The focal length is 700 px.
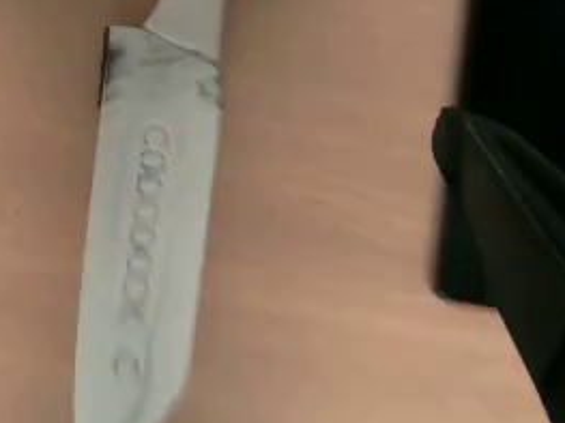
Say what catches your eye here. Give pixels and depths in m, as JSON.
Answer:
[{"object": "knife", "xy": [157, 187], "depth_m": 0.270}]

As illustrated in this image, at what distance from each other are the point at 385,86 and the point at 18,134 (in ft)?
0.51

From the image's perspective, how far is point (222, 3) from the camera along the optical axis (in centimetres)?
28.0

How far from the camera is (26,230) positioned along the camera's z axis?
0.886ft

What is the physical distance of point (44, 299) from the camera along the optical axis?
0.27 meters

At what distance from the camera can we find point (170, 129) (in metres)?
0.27

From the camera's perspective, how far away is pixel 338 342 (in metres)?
0.30

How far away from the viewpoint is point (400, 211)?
30.8 centimetres

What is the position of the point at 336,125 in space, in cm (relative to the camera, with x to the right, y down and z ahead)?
(2.1, -3.6, 30.3)

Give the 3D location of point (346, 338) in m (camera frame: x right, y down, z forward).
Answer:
(0.024, 0.050, 0.302)

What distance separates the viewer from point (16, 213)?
269 millimetres

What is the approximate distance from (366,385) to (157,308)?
0.09m

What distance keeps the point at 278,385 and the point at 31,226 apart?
117mm

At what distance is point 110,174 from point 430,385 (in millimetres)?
154

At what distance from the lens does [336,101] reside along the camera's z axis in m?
0.30
